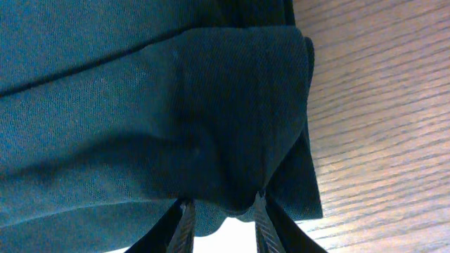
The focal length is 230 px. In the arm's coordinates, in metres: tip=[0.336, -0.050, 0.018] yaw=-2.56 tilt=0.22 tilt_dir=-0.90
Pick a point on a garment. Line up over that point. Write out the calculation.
Garment: at (155, 86)
Spot straight below the gripper: (222, 204)
Offset right in the picture: about -0.030 m
Offset up in the picture: about 0.049 m
Picture right, in the arm's axes = (cos(yaw), sin(yaw)) = (cos(-2.56), sin(-2.56)) = (-0.836, -0.549)
Picture up, in the arm's axes = (-sin(yaw), cos(yaw)) = (0.549, -0.836)
Move = offset right * picture right + offset up * picture up = -0.030 * (-0.836, -0.549) + 0.049 * (0.549, -0.836) = (0.052, -0.024) m
Goal = tip + move = (0.336, -0.050) + (0.052, -0.024) = (0.388, -0.074) m
Length of the move = sqrt(0.052^2 + (-0.024)^2) = 0.057 m
Lined up before the move (within 0.02 m)? 0.057 >= 0.02, so no
